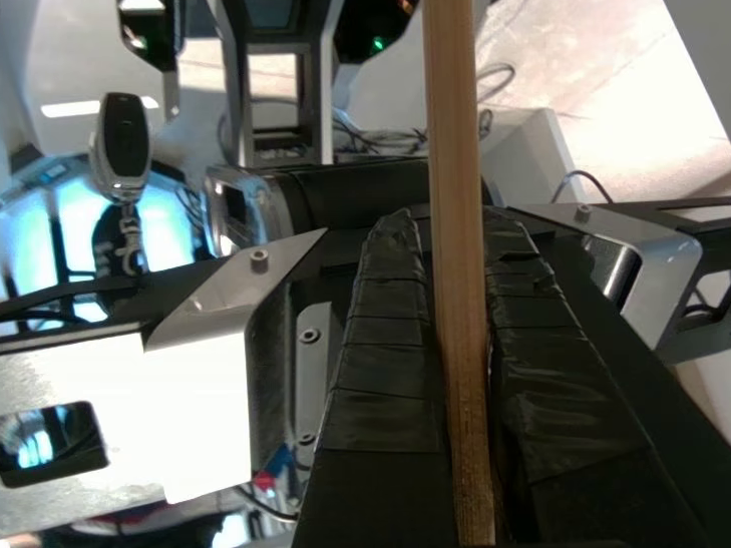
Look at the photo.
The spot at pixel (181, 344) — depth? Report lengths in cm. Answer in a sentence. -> Seen from the camera, the spot at pixel (181, 344) lies at a depth of 32.7 centimeters.
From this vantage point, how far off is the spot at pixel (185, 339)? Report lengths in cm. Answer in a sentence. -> Looking through the camera, the spot at pixel (185, 339) is about 32.7 centimeters away.
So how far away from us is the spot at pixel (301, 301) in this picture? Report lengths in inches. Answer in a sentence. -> The camera is separated from the spot at pixel (301, 301) by 13.7 inches.
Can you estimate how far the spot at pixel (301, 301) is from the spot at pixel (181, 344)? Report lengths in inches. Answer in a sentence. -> The distance separating the spot at pixel (181, 344) and the spot at pixel (301, 301) is roughly 2.5 inches.
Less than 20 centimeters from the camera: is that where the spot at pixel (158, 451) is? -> No.
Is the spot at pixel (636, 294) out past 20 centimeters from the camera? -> Yes.
